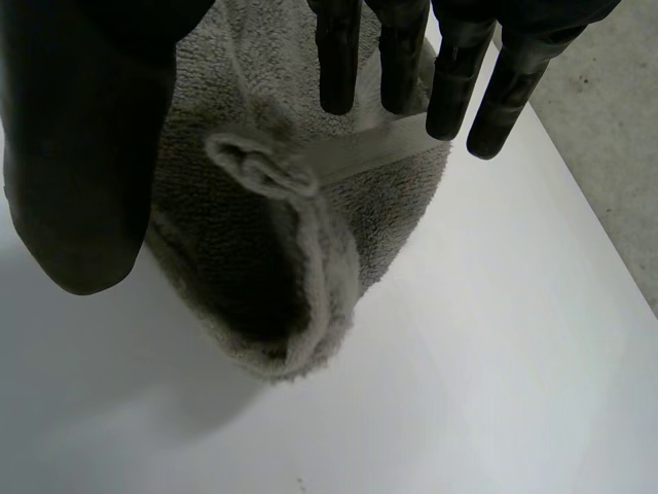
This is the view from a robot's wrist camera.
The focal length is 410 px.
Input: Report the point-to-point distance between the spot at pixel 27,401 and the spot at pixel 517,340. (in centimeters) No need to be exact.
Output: 28
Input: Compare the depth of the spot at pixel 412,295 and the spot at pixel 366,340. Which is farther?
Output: spot at pixel 412,295
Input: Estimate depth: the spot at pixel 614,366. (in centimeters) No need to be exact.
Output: 39
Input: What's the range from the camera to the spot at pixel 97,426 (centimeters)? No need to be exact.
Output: 12
